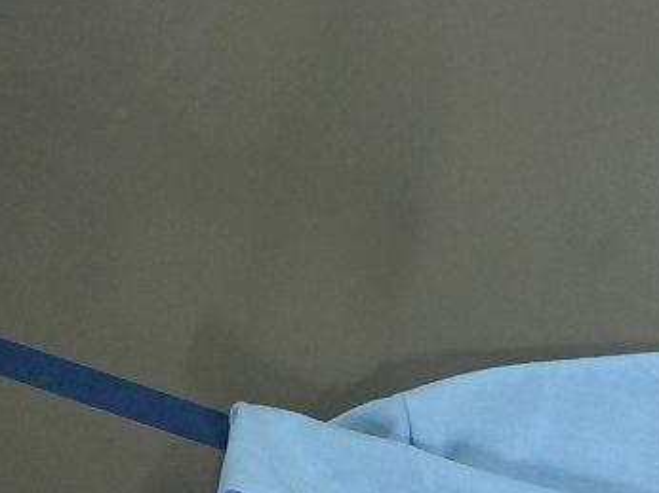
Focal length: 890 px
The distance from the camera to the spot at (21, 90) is 28 cm.
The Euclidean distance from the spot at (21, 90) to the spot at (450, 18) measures 14 cm.
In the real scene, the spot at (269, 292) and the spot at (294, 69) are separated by 7 cm, point to point.
